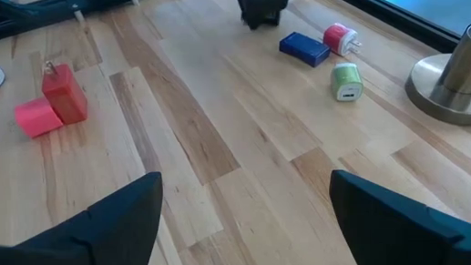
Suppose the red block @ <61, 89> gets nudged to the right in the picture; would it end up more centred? Yes.
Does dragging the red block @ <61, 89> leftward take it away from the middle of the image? Yes.
